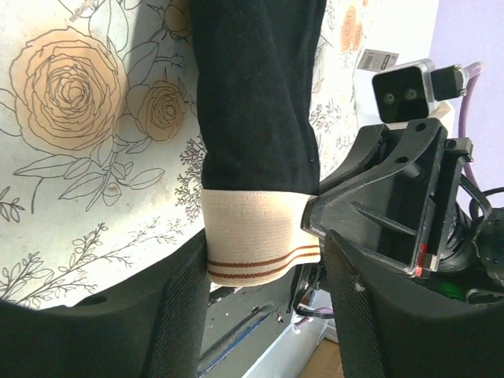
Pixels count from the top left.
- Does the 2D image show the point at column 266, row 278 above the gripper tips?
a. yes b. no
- b
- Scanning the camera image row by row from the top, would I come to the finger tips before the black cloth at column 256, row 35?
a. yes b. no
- b
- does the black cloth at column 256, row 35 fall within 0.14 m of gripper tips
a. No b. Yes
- b
